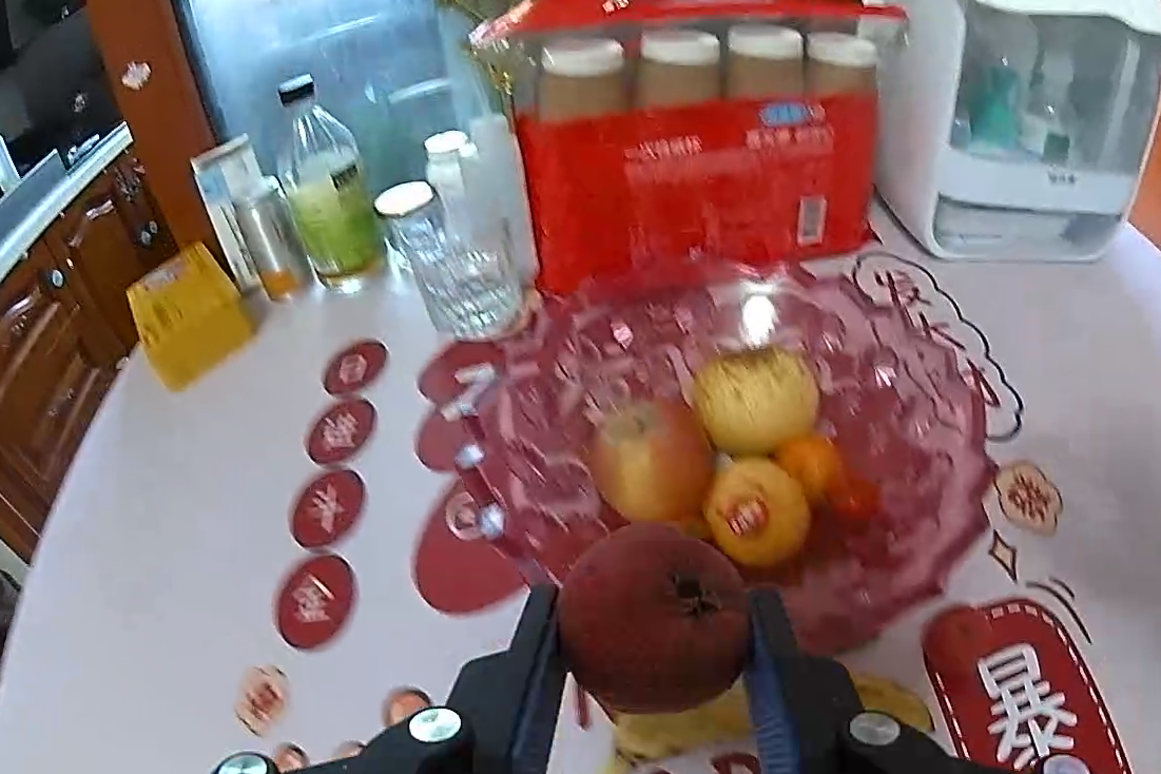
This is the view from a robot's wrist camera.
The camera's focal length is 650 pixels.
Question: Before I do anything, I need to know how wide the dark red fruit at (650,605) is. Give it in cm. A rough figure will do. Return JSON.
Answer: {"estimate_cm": 3}

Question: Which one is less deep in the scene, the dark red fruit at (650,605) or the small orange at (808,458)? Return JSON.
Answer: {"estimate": "dark red fruit"}

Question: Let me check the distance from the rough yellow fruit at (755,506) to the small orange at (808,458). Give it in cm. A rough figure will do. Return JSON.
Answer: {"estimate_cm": 6}

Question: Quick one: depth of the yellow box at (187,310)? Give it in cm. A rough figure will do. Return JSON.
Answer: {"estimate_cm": 47}

